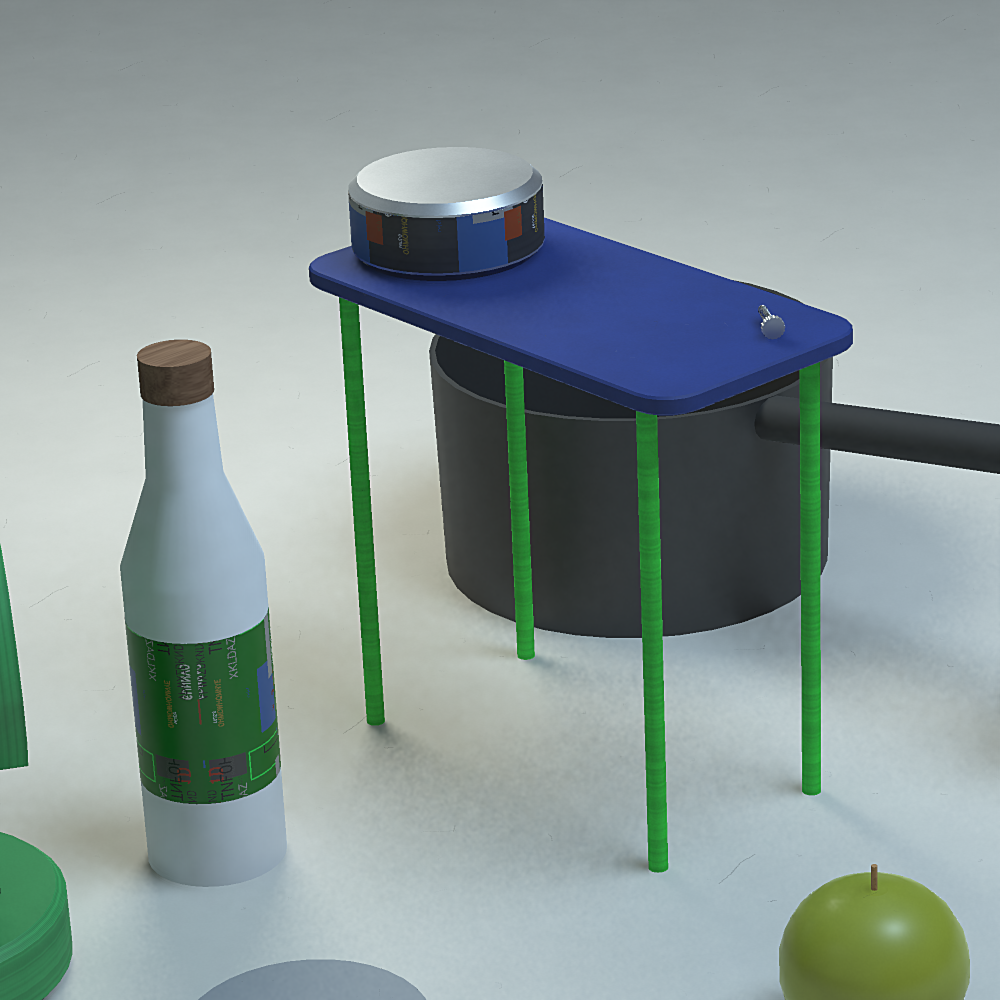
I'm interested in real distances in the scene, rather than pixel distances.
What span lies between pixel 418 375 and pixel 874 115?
1.807 feet

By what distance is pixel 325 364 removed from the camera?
195.7cm

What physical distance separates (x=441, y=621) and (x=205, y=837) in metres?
0.265

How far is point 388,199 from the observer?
56.32 inches

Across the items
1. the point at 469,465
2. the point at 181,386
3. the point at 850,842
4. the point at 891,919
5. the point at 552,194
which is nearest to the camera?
the point at 891,919

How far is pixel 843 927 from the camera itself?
4.094 feet

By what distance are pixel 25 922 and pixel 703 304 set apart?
377mm

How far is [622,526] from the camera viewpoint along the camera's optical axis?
1.587 meters

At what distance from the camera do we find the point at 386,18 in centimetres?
262.3

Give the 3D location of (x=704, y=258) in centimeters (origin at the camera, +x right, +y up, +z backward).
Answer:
(12.8, 15.1, -209.4)

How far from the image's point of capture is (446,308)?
1406mm

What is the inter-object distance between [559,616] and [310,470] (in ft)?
0.814

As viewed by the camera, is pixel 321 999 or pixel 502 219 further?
pixel 502 219

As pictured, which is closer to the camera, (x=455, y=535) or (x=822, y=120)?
(x=455, y=535)

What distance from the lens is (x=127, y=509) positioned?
5.832ft

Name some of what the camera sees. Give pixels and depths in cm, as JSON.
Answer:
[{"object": "bolt", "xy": [771, 324], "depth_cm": 135.5}]

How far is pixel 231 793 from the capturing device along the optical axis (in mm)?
1399

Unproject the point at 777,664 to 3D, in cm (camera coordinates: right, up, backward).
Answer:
(13.1, -7.8, -158.1)
